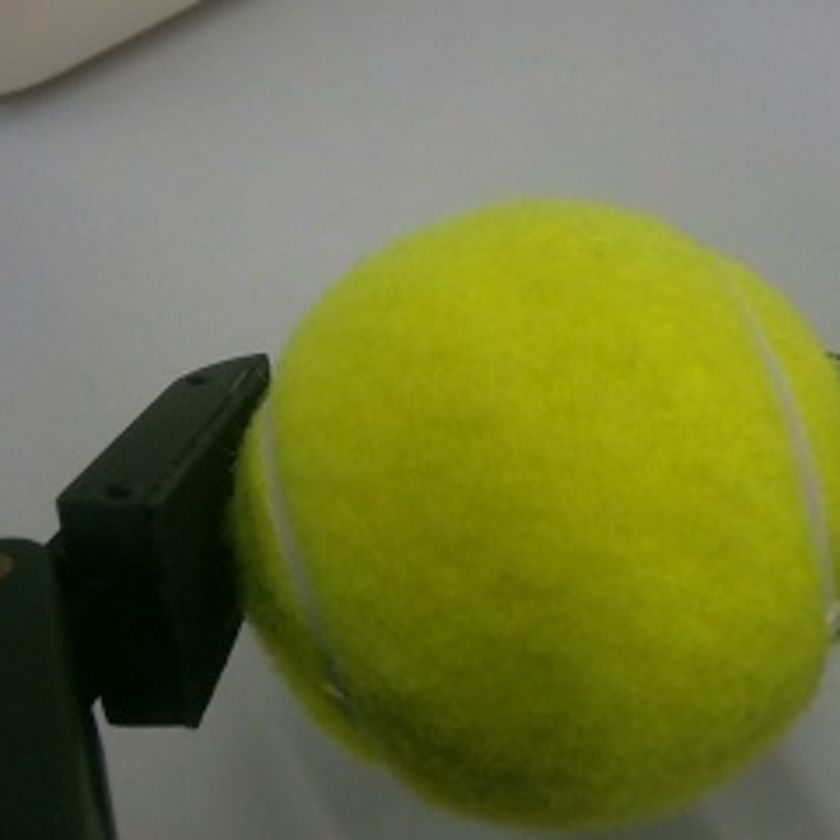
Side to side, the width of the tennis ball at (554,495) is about 2.3 inches.
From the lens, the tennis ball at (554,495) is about 2.5 inches away.
